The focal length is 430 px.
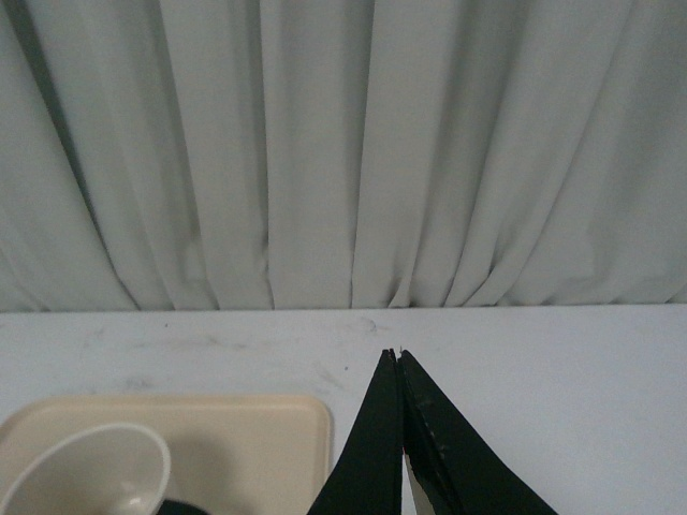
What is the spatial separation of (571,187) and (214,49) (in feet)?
1.203

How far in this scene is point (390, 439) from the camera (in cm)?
7.1

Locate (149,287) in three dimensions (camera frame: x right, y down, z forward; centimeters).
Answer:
(-24.0, 3.0, 52.7)

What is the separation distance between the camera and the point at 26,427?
1.312ft

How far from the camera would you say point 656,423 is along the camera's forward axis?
0.400 metres

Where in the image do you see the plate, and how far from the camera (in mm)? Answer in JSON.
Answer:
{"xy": [269, 430], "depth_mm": 396}

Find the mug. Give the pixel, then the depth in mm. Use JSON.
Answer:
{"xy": [91, 472], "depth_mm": 301}

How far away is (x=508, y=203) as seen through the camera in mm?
442

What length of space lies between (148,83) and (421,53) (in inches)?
9.32

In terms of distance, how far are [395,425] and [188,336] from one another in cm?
48.7

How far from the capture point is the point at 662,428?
39.5 cm

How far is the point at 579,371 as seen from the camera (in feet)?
1.505

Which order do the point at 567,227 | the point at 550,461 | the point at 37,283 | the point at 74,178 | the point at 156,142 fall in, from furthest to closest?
1. the point at 37,283
2. the point at 567,227
3. the point at 74,178
4. the point at 156,142
5. the point at 550,461

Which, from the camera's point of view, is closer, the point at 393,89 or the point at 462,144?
the point at 393,89

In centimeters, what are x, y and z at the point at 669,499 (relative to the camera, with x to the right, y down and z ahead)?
(26.0, 18.9, 33.9)

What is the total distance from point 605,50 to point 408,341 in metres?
0.339

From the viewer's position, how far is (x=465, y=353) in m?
0.484

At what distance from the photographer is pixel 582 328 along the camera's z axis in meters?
0.519

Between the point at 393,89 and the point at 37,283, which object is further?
the point at 37,283
